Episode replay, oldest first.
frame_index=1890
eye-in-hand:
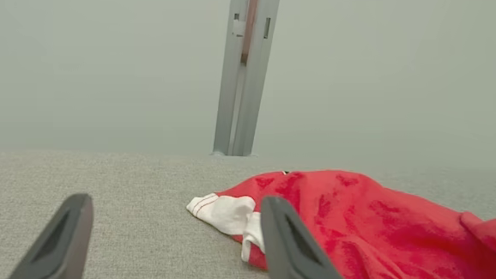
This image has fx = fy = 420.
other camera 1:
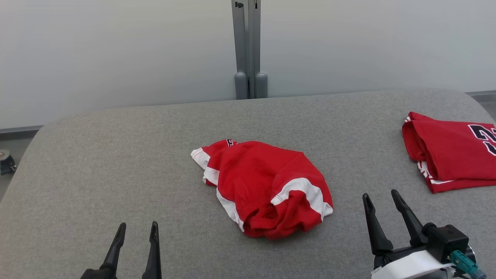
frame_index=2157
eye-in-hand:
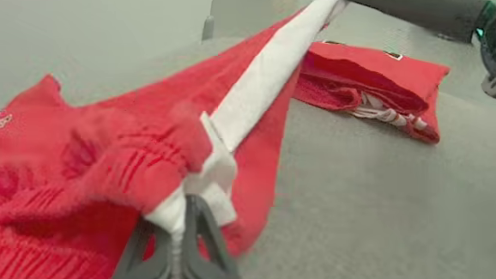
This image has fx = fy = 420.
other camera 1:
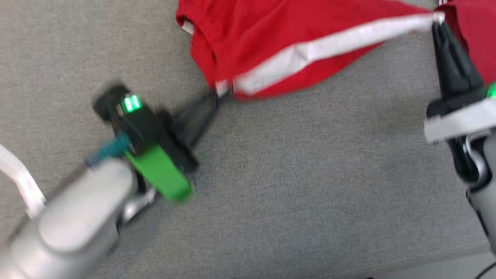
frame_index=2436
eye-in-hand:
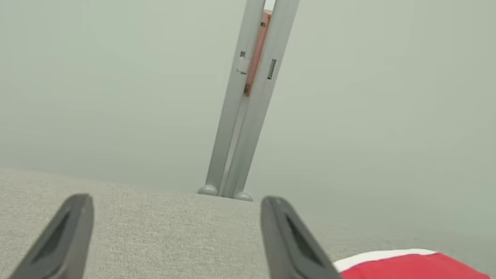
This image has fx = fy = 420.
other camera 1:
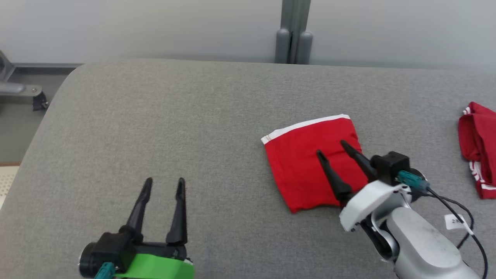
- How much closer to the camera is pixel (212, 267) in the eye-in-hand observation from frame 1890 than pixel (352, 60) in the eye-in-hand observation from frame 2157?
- 10.9 centimetres
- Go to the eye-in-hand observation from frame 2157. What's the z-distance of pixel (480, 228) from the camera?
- about 30.3 centimetres
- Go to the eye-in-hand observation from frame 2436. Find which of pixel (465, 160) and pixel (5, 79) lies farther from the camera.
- pixel (465, 160)
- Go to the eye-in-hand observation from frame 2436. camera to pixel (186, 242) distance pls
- about 37.7 centimetres
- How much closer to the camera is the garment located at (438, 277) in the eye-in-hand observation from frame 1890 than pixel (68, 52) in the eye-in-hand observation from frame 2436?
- 41.3 centimetres
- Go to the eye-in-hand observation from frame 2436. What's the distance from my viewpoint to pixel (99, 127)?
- about 75.3 centimetres
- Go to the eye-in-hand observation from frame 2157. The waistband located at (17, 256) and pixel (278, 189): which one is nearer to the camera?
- the waistband located at (17, 256)
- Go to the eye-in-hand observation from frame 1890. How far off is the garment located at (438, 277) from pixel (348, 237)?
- about 6.0 centimetres
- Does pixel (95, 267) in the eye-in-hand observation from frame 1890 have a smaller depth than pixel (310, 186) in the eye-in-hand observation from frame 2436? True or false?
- true
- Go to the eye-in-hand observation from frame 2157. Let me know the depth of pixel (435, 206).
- about 31.0 centimetres
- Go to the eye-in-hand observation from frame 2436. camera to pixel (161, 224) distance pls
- about 39.7 centimetres
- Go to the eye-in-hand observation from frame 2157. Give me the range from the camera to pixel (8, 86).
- about 62.5 centimetres
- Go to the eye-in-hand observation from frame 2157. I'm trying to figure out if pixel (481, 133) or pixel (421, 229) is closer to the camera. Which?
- pixel (421, 229)
